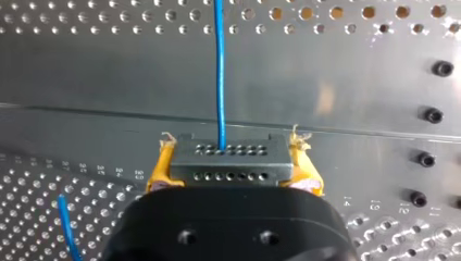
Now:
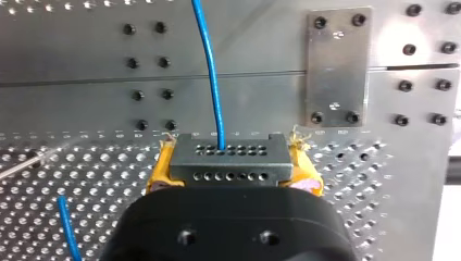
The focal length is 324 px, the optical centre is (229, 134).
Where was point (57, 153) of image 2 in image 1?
hidden
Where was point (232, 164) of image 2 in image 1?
moved
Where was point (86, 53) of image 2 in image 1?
[358, 94]
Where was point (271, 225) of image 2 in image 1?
on the gripper
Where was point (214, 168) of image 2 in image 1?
moved
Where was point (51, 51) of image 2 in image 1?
[304, 86]
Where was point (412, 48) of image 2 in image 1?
out of view
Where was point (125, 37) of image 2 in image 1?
[431, 77]
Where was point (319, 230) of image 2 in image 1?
on the gripper
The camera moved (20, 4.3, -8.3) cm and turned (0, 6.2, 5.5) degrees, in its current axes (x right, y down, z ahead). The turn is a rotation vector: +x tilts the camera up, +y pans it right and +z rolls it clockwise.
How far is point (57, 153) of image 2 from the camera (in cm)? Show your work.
In image 1: hidden, so can't triangulate
Estimated depth ≈ 35.7 cm
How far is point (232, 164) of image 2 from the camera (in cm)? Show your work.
In image 1: it moved, so can't triangulate
Estimated depth ≈ 11.0 cm
